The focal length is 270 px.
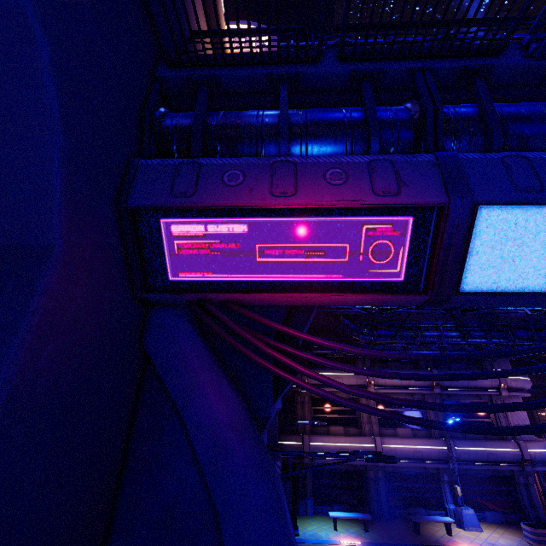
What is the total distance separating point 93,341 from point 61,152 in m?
2.32

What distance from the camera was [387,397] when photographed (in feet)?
12.7

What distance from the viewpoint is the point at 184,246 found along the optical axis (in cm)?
431

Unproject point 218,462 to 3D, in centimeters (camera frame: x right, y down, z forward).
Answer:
(-78, 273, 393)

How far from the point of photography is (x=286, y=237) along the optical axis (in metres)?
4.19

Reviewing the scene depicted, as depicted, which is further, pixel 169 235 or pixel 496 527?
pixel 496 527

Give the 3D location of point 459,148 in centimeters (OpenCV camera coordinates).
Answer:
(323, -217, 473)

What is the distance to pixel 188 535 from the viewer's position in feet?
12.6

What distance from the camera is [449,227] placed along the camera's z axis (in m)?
3.95

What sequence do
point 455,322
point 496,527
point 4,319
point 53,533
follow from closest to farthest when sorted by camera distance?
point 4,319 < point 53,533 < point 455,322 < point 496,527

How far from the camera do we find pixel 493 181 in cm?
395

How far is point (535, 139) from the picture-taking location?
15.2 ft

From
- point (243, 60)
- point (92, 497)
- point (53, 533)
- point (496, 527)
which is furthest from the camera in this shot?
point (496, 527)

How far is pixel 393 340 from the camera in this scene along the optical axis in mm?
15383

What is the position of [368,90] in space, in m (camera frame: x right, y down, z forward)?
(1.72, -3.28, 4.89)

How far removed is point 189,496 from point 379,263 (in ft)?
14.8

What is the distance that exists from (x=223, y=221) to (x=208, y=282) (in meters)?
1.05

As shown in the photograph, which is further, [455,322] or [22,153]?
[455,322]

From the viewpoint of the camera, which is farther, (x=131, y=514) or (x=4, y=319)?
(x=131, y=514)

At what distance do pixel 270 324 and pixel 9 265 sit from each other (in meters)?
3.35

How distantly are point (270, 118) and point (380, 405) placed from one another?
22671mm

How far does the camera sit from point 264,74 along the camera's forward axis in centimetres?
510

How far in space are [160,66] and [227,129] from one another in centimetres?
196
